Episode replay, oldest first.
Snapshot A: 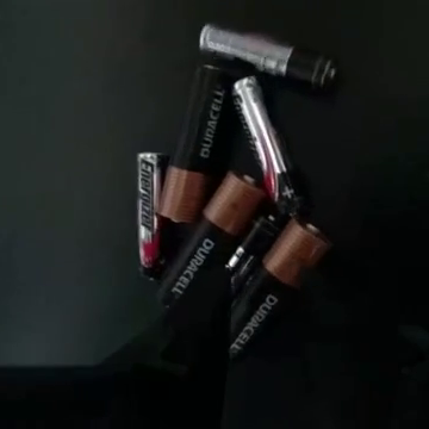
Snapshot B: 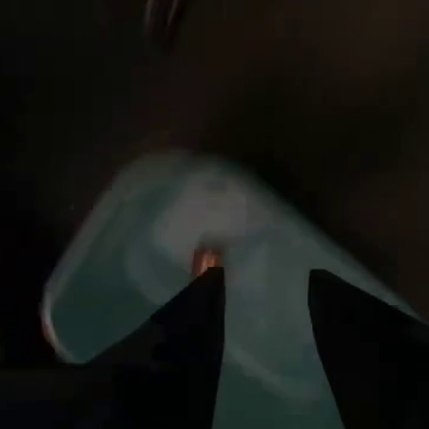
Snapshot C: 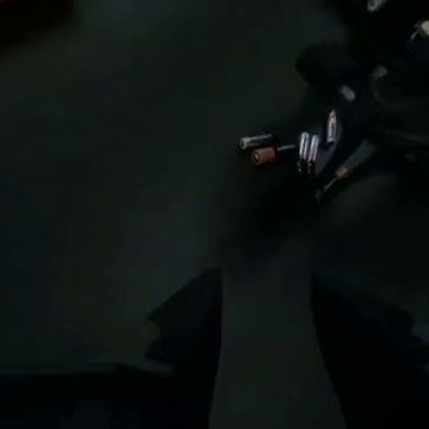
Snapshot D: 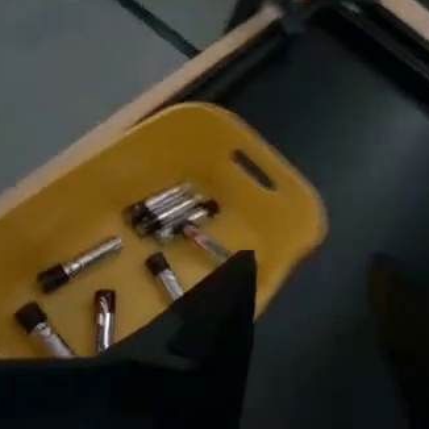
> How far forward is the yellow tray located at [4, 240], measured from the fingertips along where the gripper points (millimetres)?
Something like 62 mm.
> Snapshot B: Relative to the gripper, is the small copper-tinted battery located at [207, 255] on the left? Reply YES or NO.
YES
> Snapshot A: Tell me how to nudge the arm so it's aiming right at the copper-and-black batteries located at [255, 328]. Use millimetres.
Jog 2 mm left and 19 mm down.
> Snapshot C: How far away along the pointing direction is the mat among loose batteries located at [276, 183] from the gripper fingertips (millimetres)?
259 mm or so.
